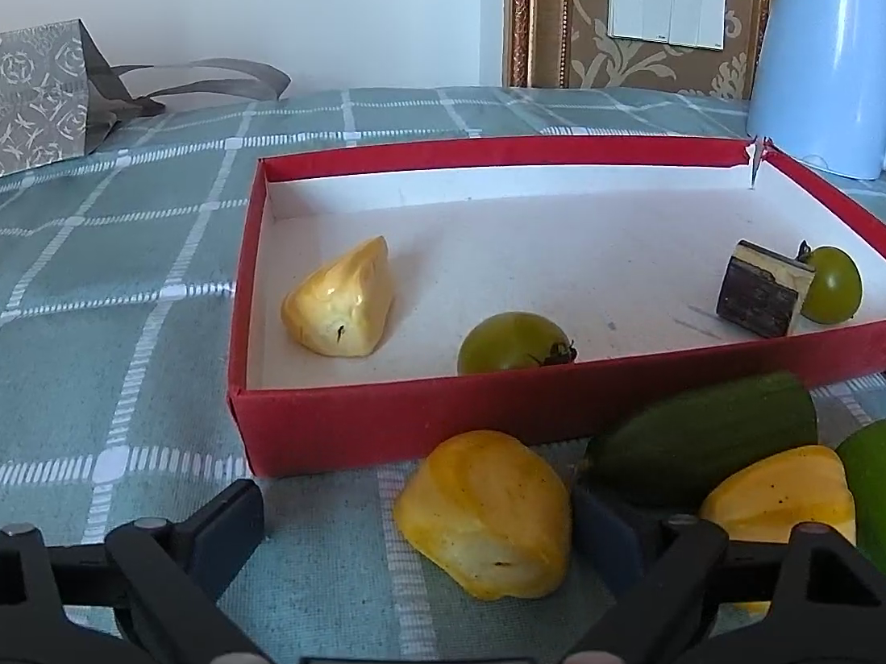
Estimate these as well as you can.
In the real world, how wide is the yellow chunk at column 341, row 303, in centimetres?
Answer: 4.4 cm
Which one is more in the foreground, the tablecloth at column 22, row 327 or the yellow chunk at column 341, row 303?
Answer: the yellow chunk
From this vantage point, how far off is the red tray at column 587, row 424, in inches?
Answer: 7.0 in
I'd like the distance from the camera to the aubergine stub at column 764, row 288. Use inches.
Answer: 8.3 in
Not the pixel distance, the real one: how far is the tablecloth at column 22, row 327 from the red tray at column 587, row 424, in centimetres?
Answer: 24.6 cm
